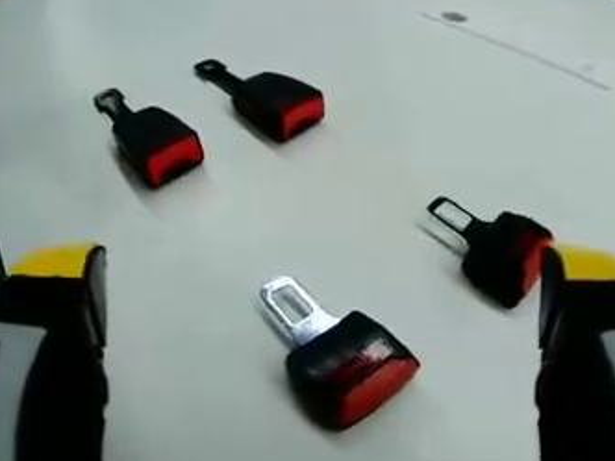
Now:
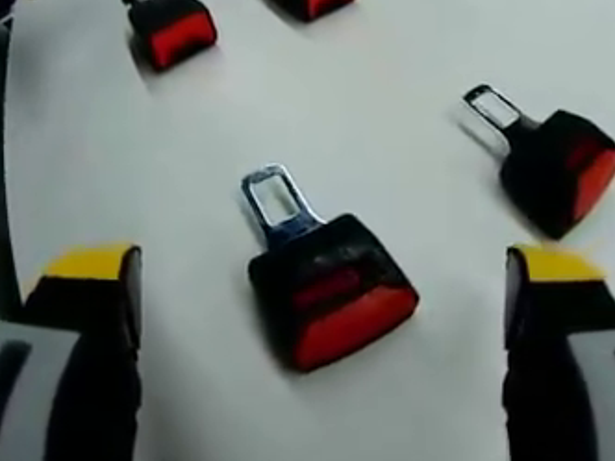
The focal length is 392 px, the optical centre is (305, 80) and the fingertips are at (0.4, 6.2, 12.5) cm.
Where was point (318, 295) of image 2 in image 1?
[344, 372]
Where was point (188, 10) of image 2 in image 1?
[176, 132]
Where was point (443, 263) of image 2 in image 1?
[429, 338]
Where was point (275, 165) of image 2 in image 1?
[285, 278]
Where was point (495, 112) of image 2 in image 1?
[453, 217]
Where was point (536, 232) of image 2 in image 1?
[494, 305]
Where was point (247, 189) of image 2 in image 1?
[265, 299]
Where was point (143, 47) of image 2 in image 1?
[134, 163]
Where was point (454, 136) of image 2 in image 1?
[422, 239]
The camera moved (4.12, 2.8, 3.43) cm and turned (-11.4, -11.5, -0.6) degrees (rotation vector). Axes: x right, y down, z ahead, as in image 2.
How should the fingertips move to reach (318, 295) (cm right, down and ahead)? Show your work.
Same point in image 1: (344, 372)
Lens distortion: too large to triangulate
Depth ≈ 11.0 cm
Right of the camera ≈ 0.4 cm
Down from the camera ≈ 6.8 cm
Offset = (right, down, depth) − fingertips = (0.4, 6.8, 11.0) − (0.4, 6.2, 12.5) = (0.0, 0.6, -1.5) cm
If I closed now, would that point be between the fingertips? yes
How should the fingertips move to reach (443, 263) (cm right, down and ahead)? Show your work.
Same point in image 1: (429, 338)
Lens distortion: too large to triangulate
Depth ≈ 13.7 cm
Right of the camera ≈ 5.5 cm
Down from the camera ≈ 7.3 cm
Offset = (right, down, depth) − fingertips = (5.5, 7.3, 13.7) − (0.4, 6.2, 12.5) = (5.1, 1.1, 1.2) cm
If I closed now, would that point be between the fingertips? no
